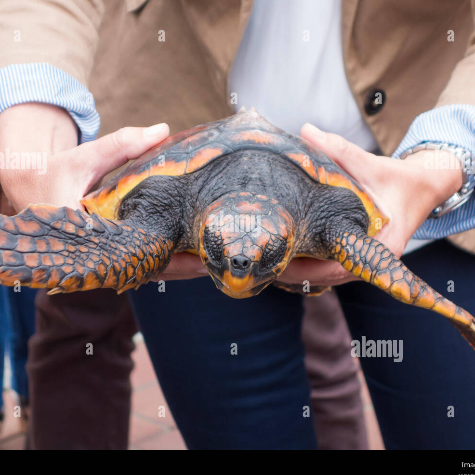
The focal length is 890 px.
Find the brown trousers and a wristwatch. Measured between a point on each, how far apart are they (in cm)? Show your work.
Brown trousers: at (106, 364), depth ≈ 116.2 cm
Wristwatch: at (464, 168), depth ≈ 77.3 cm
Gap in the image plane ≈ 42.7 cm
Depth gap = 116.2 − 77.3 = 38.9 cm
Total distance = √(gap in the image plane² + depth gap²) = √(42.7² + 38.9²) = 57.8 cm
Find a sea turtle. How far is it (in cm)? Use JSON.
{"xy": [207, 218], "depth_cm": 72.3}
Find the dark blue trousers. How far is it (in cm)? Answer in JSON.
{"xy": [397, 390], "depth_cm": 84.8}
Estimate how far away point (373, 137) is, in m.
0.838
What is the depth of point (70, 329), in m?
1.108
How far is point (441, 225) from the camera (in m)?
0.810
